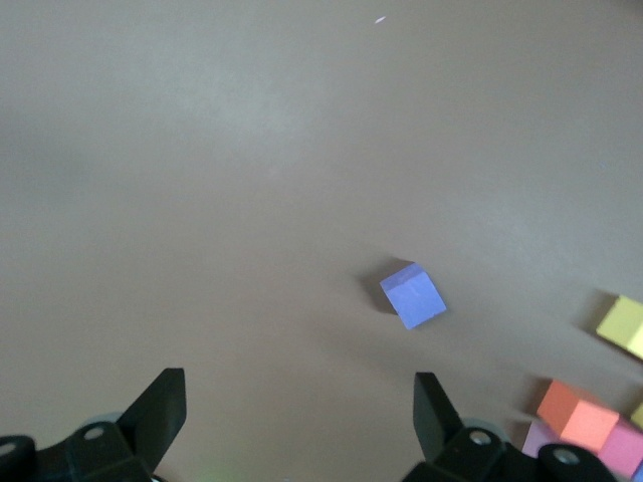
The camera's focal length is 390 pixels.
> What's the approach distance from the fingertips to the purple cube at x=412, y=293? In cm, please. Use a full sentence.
The forward offset of the purple cube at x=412, y=293 from the gripper's fingertips along the gripper's pointing direction is 33.9 centimetres.
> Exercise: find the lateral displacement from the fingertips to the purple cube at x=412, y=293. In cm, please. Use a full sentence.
For the fingers to line up with the purple cube at x=412, y=293, the hand should shift 12.3 centimetres right.
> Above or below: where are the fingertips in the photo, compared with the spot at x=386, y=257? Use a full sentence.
The fingertips appear below the spot at x=386, y=257 in the photo.
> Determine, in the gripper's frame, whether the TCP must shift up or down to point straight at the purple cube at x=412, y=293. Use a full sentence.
To aim directly at the purple cube at x=412, y=293, the end effector must shift, in its own frame, down.
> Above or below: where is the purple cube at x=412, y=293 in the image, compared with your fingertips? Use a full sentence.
In the image, the purple cube at x=412, y=293 is above the fingertips.
